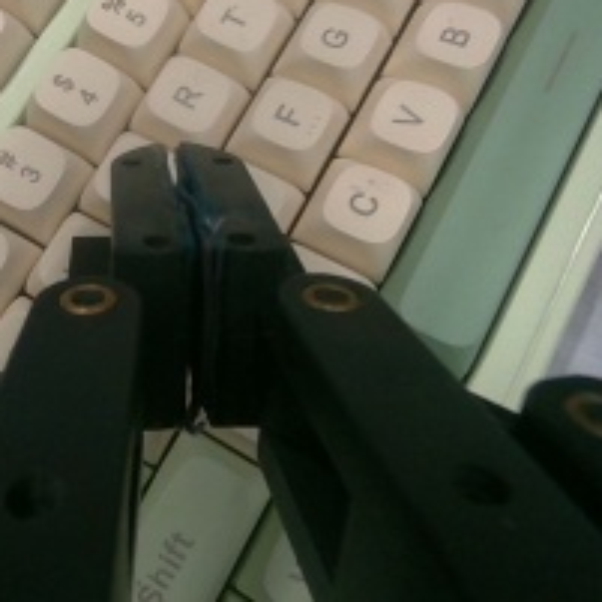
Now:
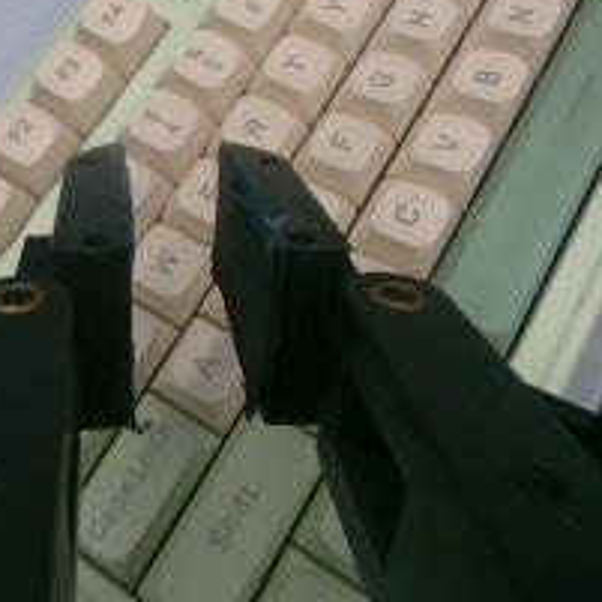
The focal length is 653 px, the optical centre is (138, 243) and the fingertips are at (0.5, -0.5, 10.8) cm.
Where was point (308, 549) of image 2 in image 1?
[247, 594]
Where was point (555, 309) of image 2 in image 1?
[528, 303]
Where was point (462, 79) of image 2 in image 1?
[426, 39]
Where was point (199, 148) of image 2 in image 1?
[121, 121]
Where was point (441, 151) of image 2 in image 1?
[402, 126]
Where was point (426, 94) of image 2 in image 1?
[385, 55]
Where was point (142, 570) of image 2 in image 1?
out of view
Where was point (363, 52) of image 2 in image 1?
[313, 3]
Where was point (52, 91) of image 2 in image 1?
out of view
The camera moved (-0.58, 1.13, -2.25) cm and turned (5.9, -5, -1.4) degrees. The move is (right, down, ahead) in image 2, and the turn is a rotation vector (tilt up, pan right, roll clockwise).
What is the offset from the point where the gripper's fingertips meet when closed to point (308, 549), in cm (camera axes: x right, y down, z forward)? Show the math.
In image 1: (247, 594)
Lens distortion: small
With the camera's turn undone = (247, 594) rotated by (-5.9, 5, 1.4) degrees = (306, 698)
Disparity in y = 698 − 549 = 149 px
Pixels from centre = 698 − 243 = 455 px
Depth = (focal length × move down − pixels from centre × move ahead) / disparity = (653 × 1.13 − 455 × (-2.25)) / 149 = (737.89 − (-1023.75)) / 149 = 1761.64 / 149 = 11.8 cm
Right of the camera = (x − centre x) × depth / focal length = (308 − 138) × 11.8 / 653 = 3.1 cm
Down from the camera = (y − centre y) × depth / focal length = (549 − 243) × 11.8 / 653 = 5.5 cm
From the fingertips = (right, down, depth) − fingertips = (3.1, 5.5, 11.8) − (0.5, -0.5, 10.8) = (2.6, 6.0, 1.0) cm
Would closing now pinch that exact spot? no
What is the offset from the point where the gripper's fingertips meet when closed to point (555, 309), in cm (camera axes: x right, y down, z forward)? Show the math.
In image 1: (528, 303)
Lens distortion: small
With the camera's turn undone = (528, 303) rotated by (-5.9, 5, 1.4) degrees = (615, 388)
Disparity in y = 388 − 309 = 79 px
Pixels from centre = 388 − 243 = 145 px
Depth = (focal length × move down − pixels from centre × move ahead) / disparity = (653 × 1.13 − 145 × (-2.25)) / 79 = (737.89 − (-326.25)) / 79 = 1064.14 / 79 = 13.5 cm
Right of the camera = (x − centre x) × depth / focal length = (555 − 138) × 13.5 / 653 = 8.6 cm
Down from the camera = (y − centre y) × depth / focal length = (309 − 243) × 13.5 / 653 = 1.4 cm
From the fingertips = (right, down, depth) − fingertips = (8.6, 1.4, 13.5) − (0.5, -0.5, 10.8) = (8.1, 1.9, 2.7) cm
Would closing now pinch that exact spot? no
